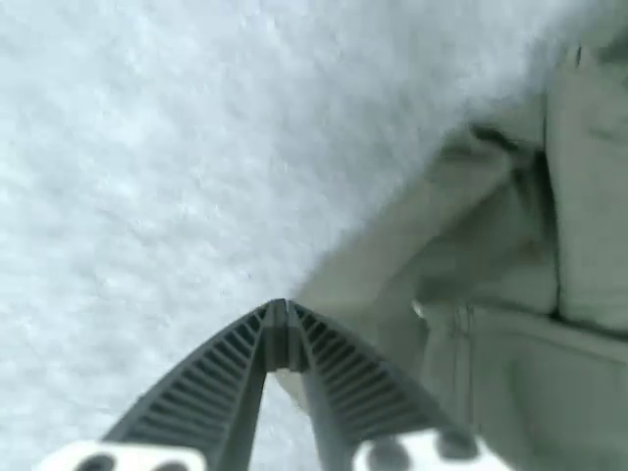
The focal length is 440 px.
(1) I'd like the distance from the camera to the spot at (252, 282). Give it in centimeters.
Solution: 20 centimeters
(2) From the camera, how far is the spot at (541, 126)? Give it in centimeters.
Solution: 17 centimeters
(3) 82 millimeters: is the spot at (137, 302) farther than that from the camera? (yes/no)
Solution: yes
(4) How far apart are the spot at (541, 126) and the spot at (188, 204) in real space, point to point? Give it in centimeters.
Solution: 15 centimeters
